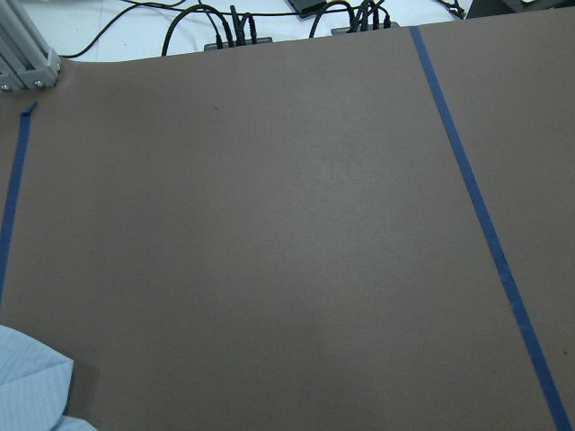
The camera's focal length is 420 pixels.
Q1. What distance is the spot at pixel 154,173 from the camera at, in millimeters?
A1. 373

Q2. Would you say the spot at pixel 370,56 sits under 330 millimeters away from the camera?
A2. nope

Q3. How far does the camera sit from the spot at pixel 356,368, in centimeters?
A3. 29.4

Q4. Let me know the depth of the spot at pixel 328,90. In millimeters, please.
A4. 411

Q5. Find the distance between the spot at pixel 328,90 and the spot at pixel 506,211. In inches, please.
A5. 7.8

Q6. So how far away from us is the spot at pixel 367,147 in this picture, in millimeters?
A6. 379

